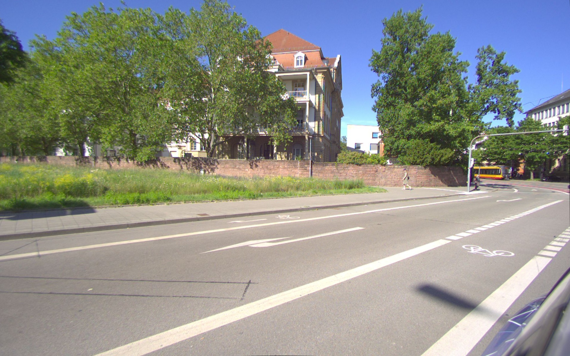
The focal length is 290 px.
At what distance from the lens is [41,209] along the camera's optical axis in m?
9.09

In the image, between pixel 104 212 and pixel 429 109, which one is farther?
pixel 429 109

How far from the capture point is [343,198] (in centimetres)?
1627

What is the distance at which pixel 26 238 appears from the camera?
6.45 metres

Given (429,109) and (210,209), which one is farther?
(429,109)

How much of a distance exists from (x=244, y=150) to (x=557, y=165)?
266 feet

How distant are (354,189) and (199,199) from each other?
11.0 metres

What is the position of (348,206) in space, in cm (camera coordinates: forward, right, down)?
(1395, 321, 145)

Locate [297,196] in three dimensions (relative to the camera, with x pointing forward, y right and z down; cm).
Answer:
(1580, 86, 114)

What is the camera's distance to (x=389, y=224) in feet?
29.5

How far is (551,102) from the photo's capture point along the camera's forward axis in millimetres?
76403

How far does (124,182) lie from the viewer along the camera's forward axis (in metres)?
12.2

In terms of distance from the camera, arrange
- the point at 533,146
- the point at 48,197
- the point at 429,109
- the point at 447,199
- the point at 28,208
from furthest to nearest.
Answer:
the point at 533,146, the point at 429,109, the point at 447,199, the point at 48,197, the point at 28,208

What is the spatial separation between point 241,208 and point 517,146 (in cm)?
8952

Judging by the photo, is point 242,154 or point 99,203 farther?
point 242,154

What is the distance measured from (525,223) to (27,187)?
16.9 metres

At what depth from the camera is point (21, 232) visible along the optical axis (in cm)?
661

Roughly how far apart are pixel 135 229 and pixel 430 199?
654 inches

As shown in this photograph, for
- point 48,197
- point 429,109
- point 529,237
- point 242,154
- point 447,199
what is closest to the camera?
point 529,237

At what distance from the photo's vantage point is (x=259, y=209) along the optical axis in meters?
11.2

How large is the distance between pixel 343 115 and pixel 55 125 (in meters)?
61.6

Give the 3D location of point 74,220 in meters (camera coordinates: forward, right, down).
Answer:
(8.02, -5.64, 1.20)

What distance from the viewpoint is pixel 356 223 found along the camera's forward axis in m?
9.13
